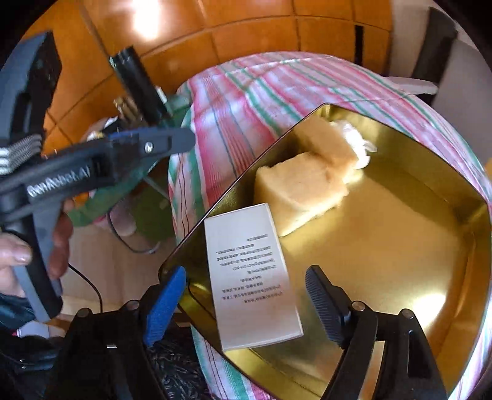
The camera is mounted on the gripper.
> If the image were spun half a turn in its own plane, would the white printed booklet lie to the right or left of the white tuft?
right
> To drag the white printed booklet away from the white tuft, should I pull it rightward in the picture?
no
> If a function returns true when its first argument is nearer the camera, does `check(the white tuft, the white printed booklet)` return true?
no
